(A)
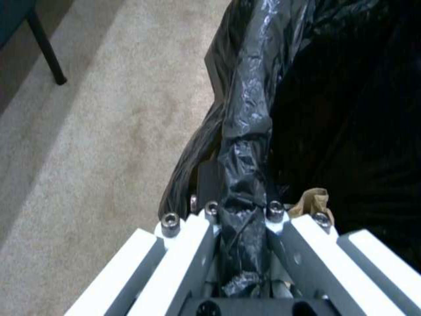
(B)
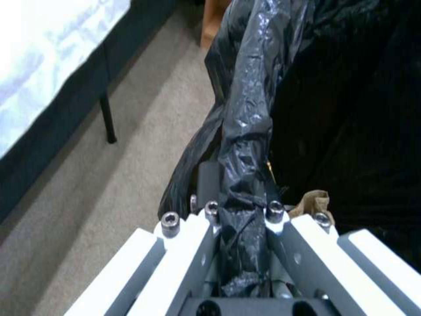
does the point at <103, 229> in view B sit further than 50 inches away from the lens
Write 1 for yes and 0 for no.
0
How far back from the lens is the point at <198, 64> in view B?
about 40.7 inches
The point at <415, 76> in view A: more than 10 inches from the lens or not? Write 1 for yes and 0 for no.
0
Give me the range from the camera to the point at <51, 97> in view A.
about 23.6 inches
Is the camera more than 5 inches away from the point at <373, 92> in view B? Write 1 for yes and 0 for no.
1
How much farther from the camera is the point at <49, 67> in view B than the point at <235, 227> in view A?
9.3 inches
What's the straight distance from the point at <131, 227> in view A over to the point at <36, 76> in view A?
about 17.8 inches
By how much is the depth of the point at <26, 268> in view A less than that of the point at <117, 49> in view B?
5.4 inches
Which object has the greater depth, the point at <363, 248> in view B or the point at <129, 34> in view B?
the point at <129, 34> in view B
